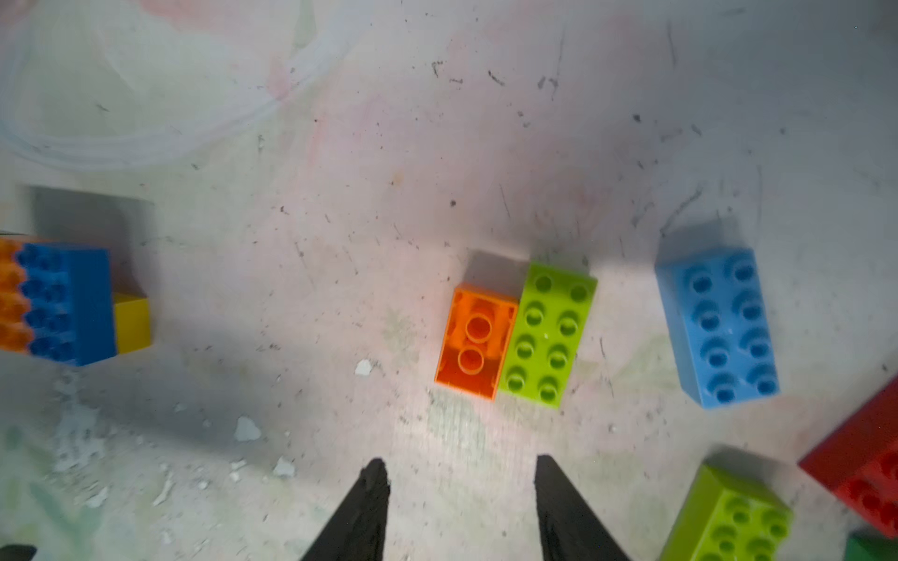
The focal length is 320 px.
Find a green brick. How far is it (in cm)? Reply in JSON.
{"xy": [556, 298], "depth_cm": 15.2}
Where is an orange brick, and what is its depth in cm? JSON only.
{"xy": [481, 312], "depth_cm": 15.7}
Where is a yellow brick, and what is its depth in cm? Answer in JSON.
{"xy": [132, 306], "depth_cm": 21.8}
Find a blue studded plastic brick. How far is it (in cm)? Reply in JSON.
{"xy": [709, 285], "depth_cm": 13.8}
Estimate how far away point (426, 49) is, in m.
0.17
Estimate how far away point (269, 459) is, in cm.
22.8
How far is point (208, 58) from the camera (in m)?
0.20
